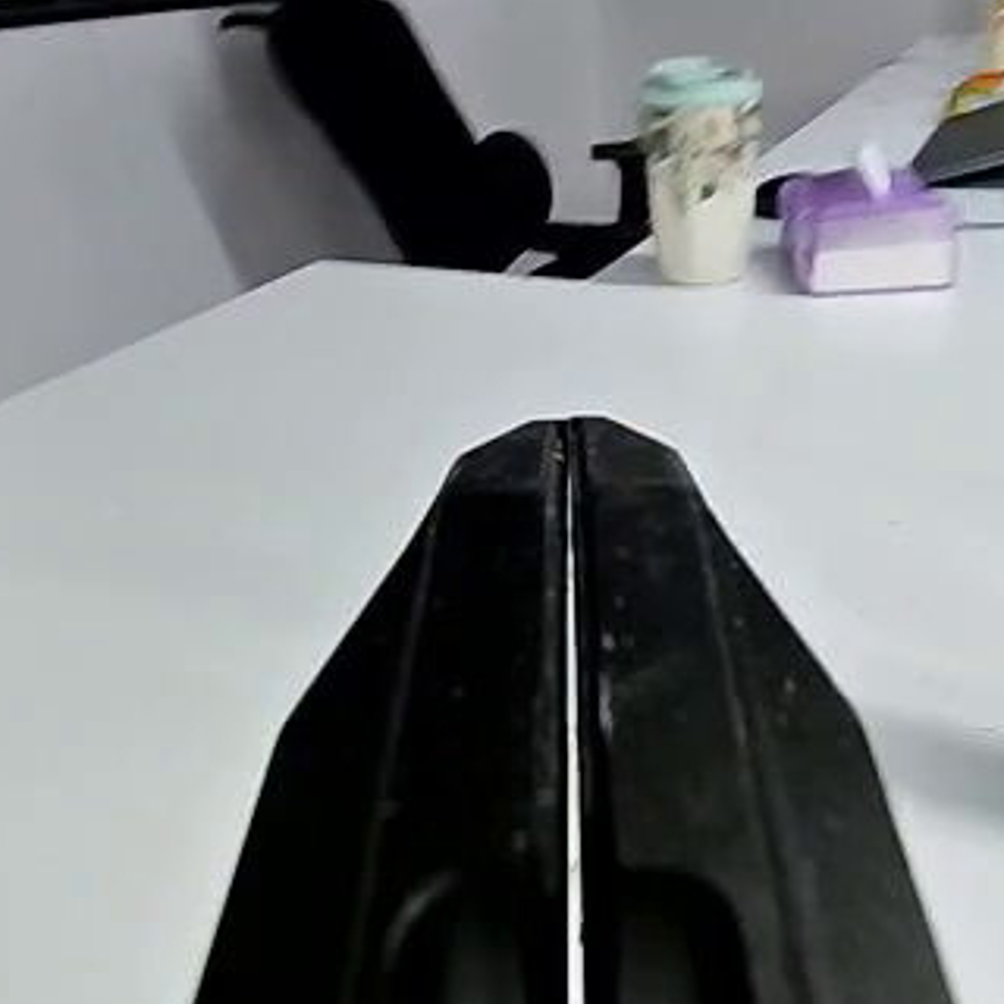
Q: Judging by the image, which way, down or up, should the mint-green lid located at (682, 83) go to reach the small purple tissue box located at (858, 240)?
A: down
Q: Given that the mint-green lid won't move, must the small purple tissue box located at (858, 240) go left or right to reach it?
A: left
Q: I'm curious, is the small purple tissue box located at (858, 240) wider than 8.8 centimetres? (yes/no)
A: no
